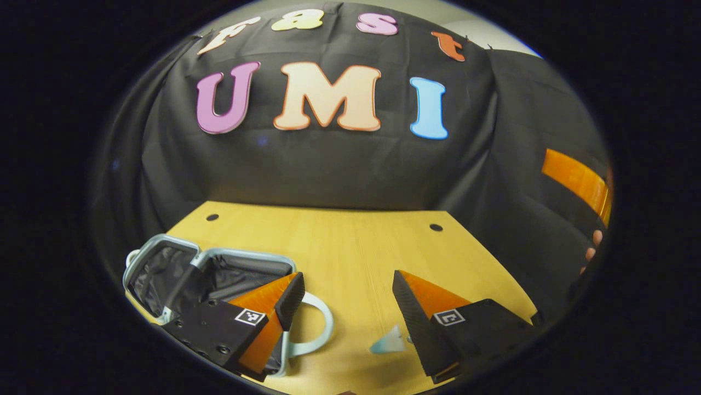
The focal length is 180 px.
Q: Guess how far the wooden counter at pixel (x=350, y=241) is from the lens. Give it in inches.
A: 19.5
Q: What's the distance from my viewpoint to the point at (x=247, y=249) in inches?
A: 16.0
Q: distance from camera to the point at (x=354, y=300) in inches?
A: 11.9
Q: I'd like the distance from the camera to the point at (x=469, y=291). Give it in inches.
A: 11.8
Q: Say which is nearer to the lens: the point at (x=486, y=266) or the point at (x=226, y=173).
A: point at (x=486, y=266)
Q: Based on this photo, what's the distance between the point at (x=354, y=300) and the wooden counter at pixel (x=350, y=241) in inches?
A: 8.5
